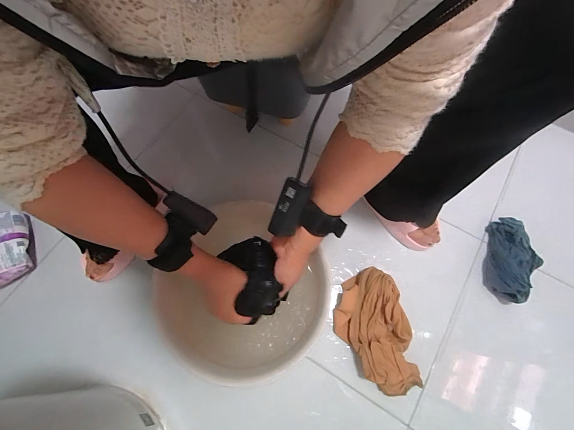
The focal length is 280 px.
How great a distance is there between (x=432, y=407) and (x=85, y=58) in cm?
68.0

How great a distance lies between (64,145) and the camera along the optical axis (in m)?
0.243

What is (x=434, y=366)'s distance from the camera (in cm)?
52.5

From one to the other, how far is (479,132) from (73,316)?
0.798 m

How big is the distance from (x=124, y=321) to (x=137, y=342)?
53mm

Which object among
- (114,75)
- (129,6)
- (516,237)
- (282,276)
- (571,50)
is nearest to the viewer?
(129,6)

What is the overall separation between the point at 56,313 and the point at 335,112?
2.517 ft

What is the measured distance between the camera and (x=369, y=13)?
5.15 inches

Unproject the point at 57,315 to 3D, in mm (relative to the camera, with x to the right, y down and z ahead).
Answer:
(-489, 214, 588)

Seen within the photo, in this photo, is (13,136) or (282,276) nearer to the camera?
(13,136)

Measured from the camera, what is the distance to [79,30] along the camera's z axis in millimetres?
167

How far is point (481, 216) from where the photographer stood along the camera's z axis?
626 mm

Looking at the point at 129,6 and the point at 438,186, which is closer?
the point at 129,6

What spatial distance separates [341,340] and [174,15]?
555 millimetres

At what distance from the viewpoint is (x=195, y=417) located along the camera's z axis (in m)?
0.515

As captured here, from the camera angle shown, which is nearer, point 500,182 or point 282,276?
point 282,276

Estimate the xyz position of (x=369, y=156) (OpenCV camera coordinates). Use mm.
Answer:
(87, -61, 291)

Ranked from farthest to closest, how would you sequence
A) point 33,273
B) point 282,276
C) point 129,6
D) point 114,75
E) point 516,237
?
point 33,273
point 516,237
point 282,276
point 114,75
point 129,6

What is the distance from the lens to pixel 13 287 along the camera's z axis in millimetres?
594

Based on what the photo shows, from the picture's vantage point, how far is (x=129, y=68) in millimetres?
225

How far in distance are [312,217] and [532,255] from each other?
49.4cm

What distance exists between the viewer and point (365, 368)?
0.484m

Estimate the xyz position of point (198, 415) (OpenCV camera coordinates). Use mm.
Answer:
(-165, 376, 516)
